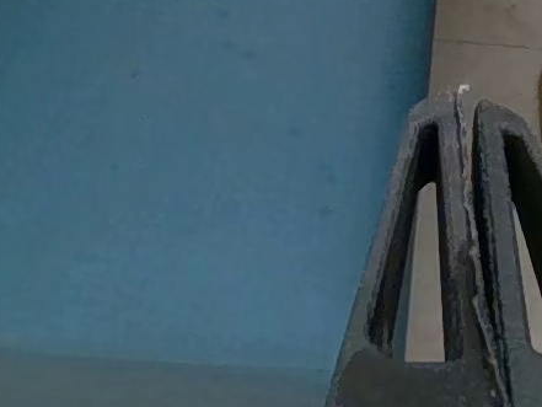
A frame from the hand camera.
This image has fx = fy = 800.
Q: Identify whichever of the surface at (535, 6) and the surface at (328, 344) lies farther from the camera.
A: The surface at (535, 6)
Q: Identify whichever of the surface at (135, 62) and the surface at (494, 54) lies farther from the camera.
A: The surface at (494, 54)
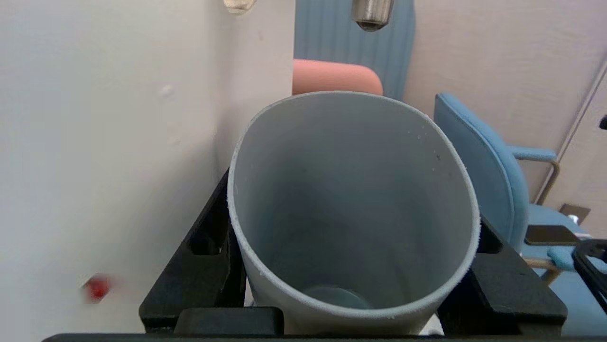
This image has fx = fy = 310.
Q: Identify whichever of the surface at (398, 115) and the surface at (379, 276) lies farther from the camera.
A: The surface at (379, 276)
Q: Identify whichever of the surface at (521, 222) and the surface at (578, 109) lies farther from the camera.
A: The surface at (578, 109)
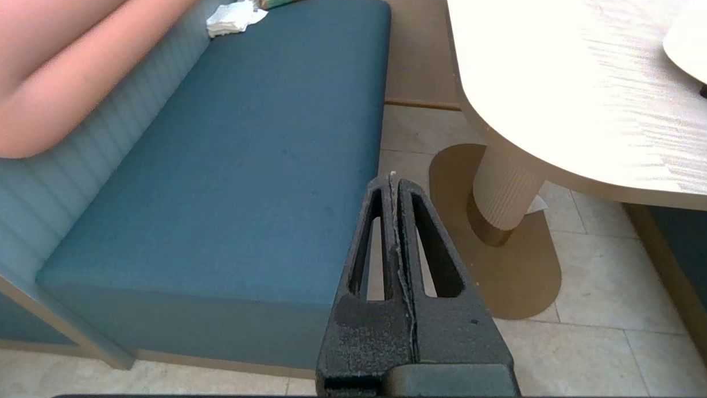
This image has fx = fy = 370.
Q: Identify whichever of the surface at (570, 308) and the surface at (517, 109) lies farther from the camera.
A: The surface at (570, 308)
Q: Identify whichever of the surface at (657, 220) and the surface at (270, 240) lies farther from the camera.
A: The surface at (657, 220)
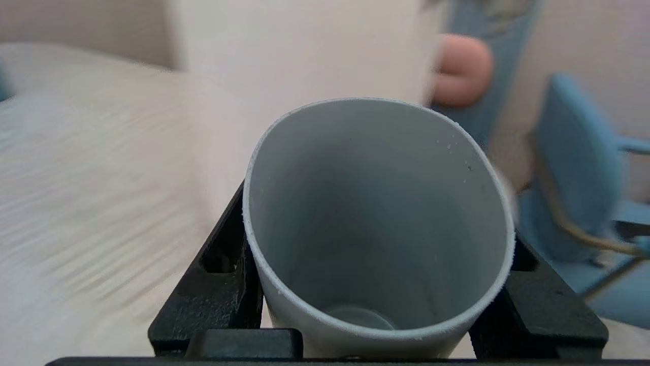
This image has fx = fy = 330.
Q: Identify whichever of the surface at (624, 126) and the surface at (83, 164) lies farther from the camera.
A: The surface at (624, 126)
Q: Identify whichever of the surface at (544, 64) and the surface at (180, 252) lies farther from the camera.
A: The surface at (544, 64)
